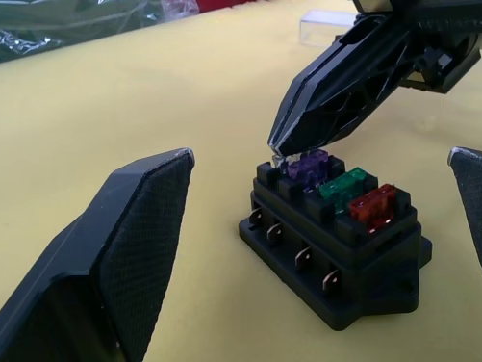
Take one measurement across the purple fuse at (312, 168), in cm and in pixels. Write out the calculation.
Actual size ≈ 1.5 cm
Edges: (294, 179), (327, 161)
Apparent size = √((327 - 294)² + (179 - 161)²) = 38 px
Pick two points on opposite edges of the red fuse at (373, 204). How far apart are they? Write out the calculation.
Actual size ≈ 1.1 cm
Edges: (368, 192), (383, 223)
Apparent size = √((383 - 368)² + (223 - 192)²) = 34 px
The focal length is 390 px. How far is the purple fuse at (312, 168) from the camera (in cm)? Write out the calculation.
Distance from the camera = focal length × actual size / apparent size = 390 × 1.5 / 38 = 15.4 cm
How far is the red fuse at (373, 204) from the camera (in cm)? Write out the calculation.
Distance from the camera = focal length × actual size / apparent size = 390 × 1.1 / 34 = 12.6 cm
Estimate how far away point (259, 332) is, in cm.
12.7
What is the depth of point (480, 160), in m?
0.09
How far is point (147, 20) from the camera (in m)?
0.44
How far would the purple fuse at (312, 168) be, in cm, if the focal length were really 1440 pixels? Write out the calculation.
Distance from the camera = focal length × actual size / apparent size = 1440 × 1.5 / 38 = 56.8 cm
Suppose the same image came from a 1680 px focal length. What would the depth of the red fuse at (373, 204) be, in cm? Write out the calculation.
Distance from the camera = focal length × actual size / apparent size = 1680 × 1.1 / 34 = 54.4 cm
